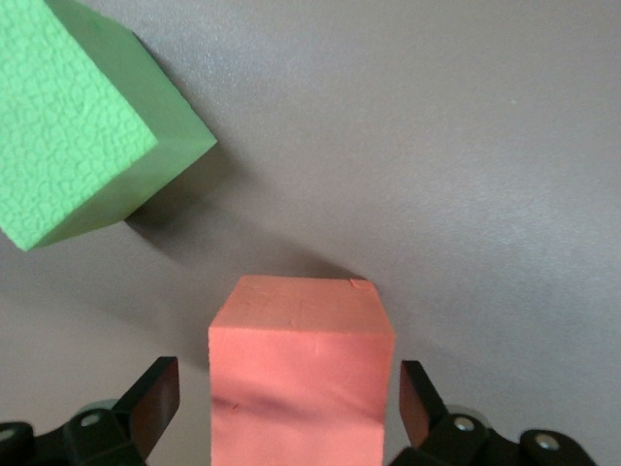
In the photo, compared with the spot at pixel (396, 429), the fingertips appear higher.
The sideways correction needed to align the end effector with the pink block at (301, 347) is 6 mm right.
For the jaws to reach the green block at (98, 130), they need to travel 54 mm left, 98 mm up and 44 mm back.
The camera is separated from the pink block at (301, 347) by 124 mm.
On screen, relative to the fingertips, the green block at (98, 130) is higher.
